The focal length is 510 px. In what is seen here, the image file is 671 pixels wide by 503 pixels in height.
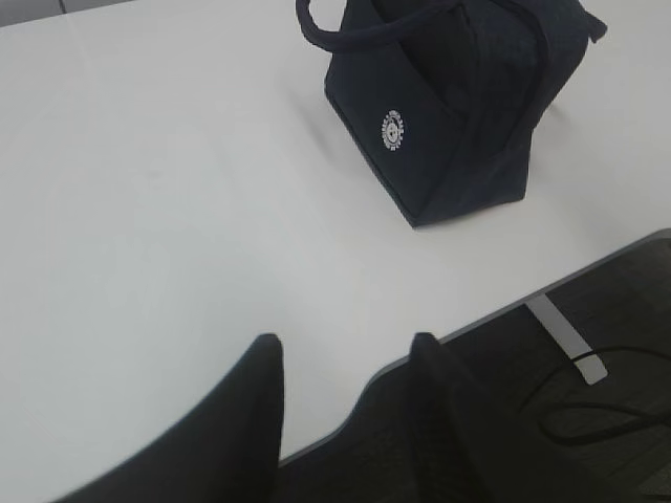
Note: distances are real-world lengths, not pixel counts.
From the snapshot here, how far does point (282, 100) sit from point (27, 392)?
0.377 metres

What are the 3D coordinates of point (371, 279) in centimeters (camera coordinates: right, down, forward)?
(3.2, 4.0, 45.6)

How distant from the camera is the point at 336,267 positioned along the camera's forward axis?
1.511 ft

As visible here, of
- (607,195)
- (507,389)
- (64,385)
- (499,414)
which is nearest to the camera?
(499,414)

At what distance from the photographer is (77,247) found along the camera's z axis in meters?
0.462

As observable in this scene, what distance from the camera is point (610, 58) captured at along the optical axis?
65.7 cm

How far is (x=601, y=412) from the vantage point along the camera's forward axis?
1165mm

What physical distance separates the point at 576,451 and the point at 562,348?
22.8 centimetres

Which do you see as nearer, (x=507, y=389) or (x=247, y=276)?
(x=247, y=276)

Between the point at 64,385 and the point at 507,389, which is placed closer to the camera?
the point at 64,385

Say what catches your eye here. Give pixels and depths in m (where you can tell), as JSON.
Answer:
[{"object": "white round logo", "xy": [391, 131], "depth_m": 0.465}, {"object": "cable", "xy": [583, 439]}]

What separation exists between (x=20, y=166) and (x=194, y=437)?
535 millimetres

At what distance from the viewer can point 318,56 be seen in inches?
25.09

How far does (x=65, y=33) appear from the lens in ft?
2.106

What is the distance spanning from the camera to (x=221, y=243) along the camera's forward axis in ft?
1.546

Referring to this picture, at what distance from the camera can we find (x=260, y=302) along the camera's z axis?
0.438m

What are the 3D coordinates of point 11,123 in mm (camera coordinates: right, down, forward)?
(-342, -117, 548)

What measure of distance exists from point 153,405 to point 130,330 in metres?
0.067
